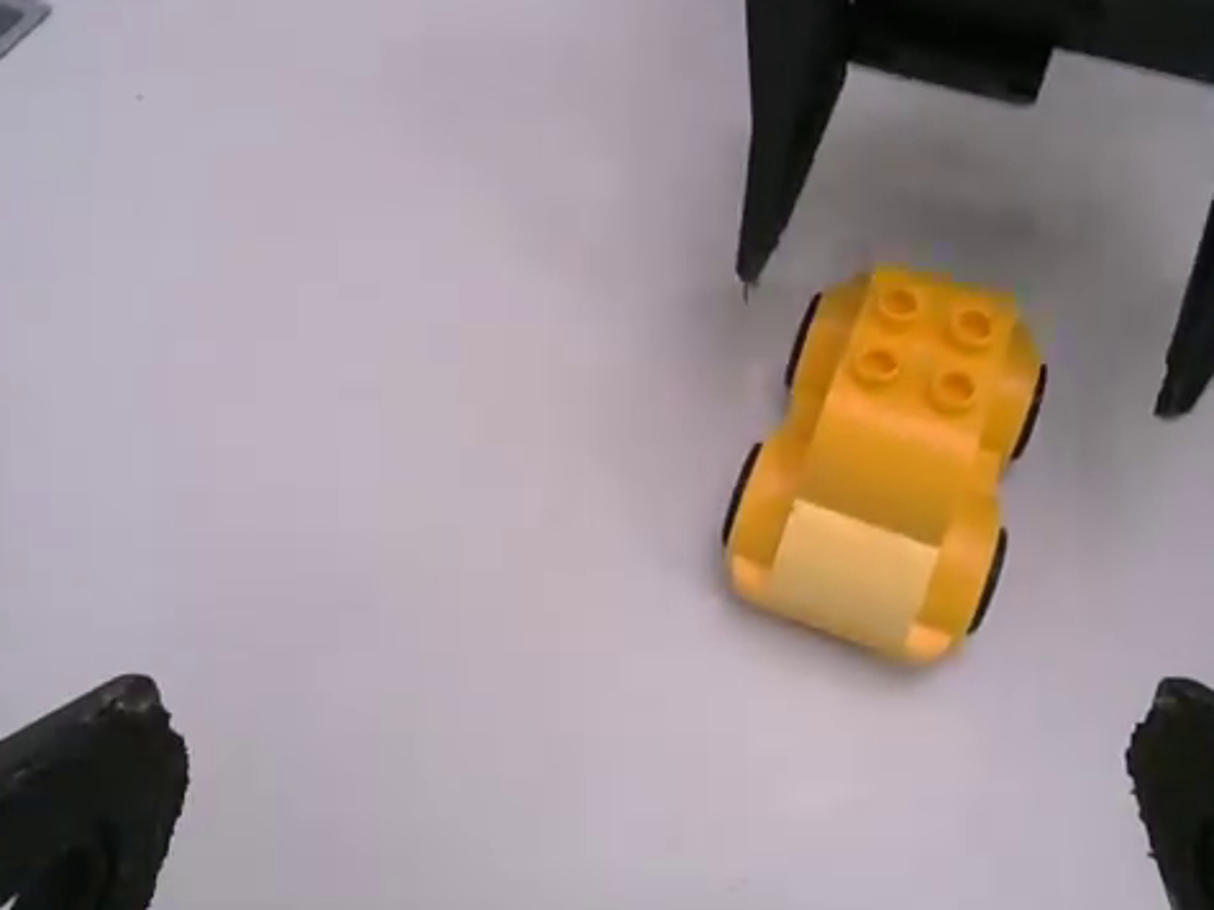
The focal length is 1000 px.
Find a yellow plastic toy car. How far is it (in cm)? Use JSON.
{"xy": [861, 531], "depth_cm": 21.0}
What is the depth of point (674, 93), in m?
0.33
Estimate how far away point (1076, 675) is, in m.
0.23
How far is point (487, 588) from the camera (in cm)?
24.5
